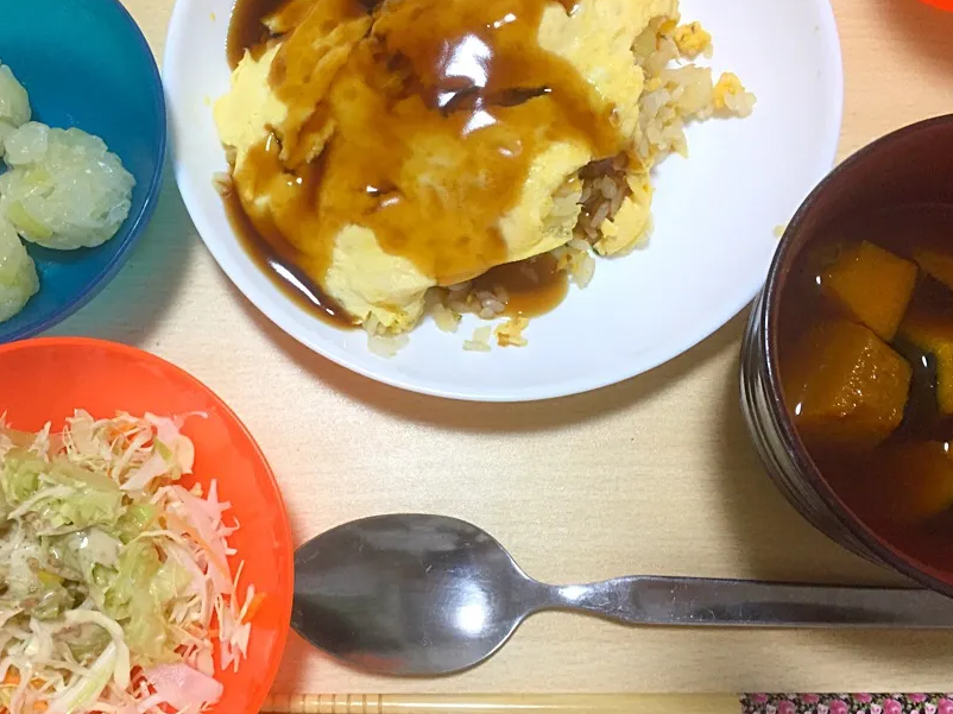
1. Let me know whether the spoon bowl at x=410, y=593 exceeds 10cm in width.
no
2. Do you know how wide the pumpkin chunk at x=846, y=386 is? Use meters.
approx. 0.029m
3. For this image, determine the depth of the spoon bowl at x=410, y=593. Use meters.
approx. 0.349m
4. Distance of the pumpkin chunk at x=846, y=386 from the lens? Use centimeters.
approx. 31.1cm
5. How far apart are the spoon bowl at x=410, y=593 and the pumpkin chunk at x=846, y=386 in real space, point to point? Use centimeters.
approx. 12.2cm
